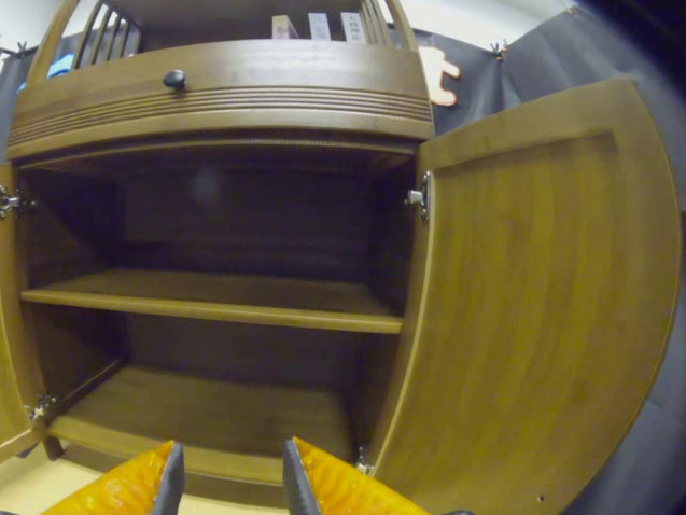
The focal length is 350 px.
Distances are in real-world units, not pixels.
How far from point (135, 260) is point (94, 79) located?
416 mm

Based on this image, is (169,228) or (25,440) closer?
(25,440)

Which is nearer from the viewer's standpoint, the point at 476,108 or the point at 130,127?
the point at 130,127

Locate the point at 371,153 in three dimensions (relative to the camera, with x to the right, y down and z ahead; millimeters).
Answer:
(37, -129, 368)

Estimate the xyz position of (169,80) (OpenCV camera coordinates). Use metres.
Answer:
(-0.161, -0.227, 0.295)

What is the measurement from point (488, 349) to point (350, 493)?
18.4 cm

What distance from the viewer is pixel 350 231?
2.048 ft

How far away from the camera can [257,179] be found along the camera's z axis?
1.974ft

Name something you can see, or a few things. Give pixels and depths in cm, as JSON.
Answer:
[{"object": "bare inner shelf", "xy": [209, 301], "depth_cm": 38.3}, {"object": "brown wooden shoe cabinet", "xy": [220, 87], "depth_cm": 31.5}, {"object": "dark knob", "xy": [175, 79], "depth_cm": 29.6}]

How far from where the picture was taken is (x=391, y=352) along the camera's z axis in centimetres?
41.8

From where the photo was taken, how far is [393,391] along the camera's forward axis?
1.256 feet

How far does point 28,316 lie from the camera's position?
0.330 m

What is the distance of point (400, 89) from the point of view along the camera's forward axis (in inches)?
13.48

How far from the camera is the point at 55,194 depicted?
0.380m

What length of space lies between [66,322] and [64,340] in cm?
3.7

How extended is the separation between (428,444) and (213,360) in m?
0.530

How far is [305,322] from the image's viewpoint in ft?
1.176

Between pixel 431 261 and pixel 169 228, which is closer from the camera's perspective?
pixel 431 261
